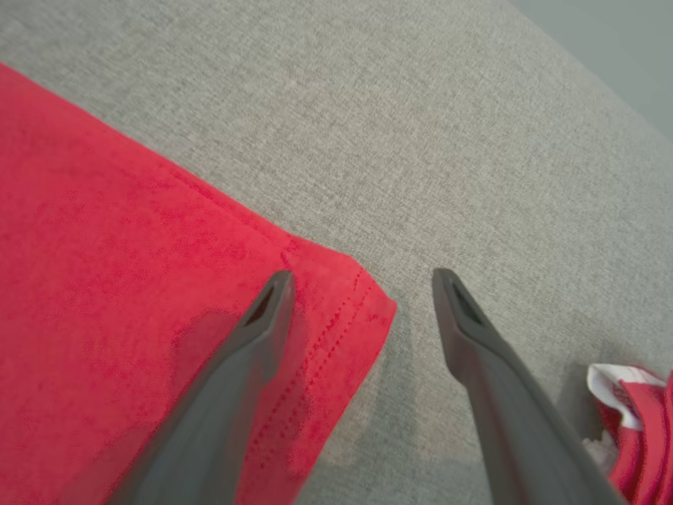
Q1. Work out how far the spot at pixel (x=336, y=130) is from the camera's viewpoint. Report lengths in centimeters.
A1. 14.1 cm

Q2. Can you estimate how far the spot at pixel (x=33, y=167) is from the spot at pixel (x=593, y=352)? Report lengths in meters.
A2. 0.228 m

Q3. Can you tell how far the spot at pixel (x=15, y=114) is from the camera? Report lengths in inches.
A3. 4.1 in

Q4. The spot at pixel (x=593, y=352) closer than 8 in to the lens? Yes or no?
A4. Yes

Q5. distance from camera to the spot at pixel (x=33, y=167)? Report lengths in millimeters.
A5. 104 mm

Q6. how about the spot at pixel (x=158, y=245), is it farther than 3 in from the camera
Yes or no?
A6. Yes

